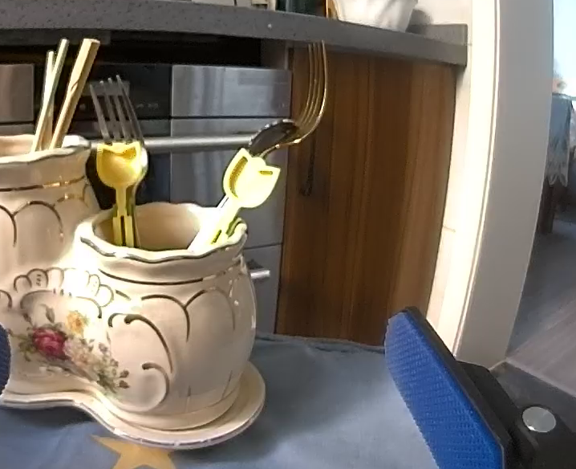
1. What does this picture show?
A cream ceramic holder with floral decoration and gold trim holds forks and other utensils on a blue cloth, with blue-padded gripper fingers at the edges of the view.
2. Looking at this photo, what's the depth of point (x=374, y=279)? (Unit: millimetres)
1002
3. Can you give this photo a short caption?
Cutlery in a decorated ceramic holder
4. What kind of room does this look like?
It looks like a kitchen, with a grey countertop and wooden cabinet panel in the background.
